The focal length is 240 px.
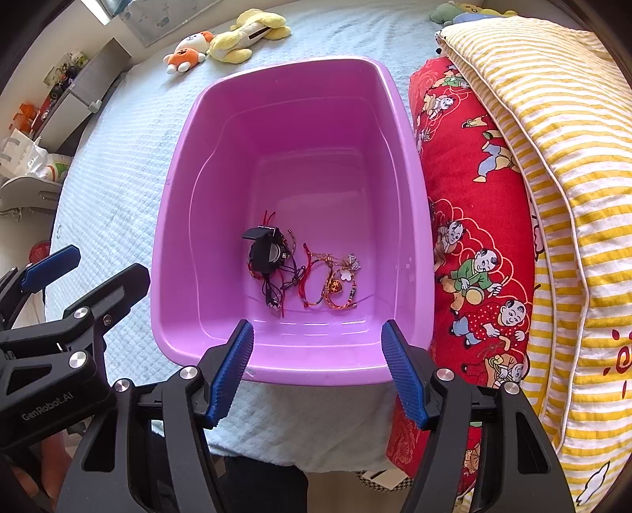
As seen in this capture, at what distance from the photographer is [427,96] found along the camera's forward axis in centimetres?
23.6

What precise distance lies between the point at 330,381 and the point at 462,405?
120 mm

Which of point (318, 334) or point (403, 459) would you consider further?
point (318, 334)

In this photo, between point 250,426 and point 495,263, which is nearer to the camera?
point 495,263

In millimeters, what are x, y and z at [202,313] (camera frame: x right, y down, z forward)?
(-136, 52, 260)

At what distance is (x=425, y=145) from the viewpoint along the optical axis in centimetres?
24.0

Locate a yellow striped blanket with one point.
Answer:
(553, 118)

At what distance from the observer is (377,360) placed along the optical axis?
17.4 cm

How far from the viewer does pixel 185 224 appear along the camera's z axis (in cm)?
24.3

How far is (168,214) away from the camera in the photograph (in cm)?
21.3

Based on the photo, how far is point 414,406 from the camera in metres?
0.069

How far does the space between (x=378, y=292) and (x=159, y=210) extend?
298 mm

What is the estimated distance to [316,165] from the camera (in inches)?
15.46

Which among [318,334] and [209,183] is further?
[318,334]

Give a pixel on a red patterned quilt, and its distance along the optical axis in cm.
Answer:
(474, 236), 17.1 cm

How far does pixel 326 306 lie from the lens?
358 mm

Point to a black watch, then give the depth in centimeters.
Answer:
[265,252], 32.8 centimeters

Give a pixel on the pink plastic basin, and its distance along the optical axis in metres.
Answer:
(170, 236), 0.217 metres

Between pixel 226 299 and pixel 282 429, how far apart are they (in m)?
0.234

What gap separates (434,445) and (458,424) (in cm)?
1.1

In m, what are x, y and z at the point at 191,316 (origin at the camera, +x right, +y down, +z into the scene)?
(-0.140, 0.052, 0.240)
